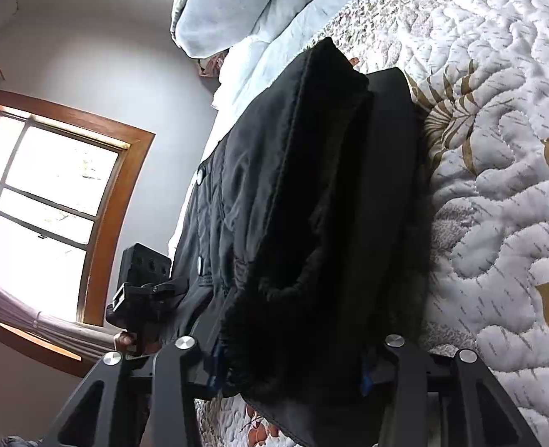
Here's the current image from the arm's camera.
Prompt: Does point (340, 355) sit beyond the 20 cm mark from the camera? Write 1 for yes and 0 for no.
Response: 0

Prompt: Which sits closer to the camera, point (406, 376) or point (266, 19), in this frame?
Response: Point (406, 376).

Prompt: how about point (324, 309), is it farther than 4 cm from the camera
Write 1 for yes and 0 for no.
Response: 1

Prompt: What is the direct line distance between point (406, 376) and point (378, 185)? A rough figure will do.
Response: 8 cm.

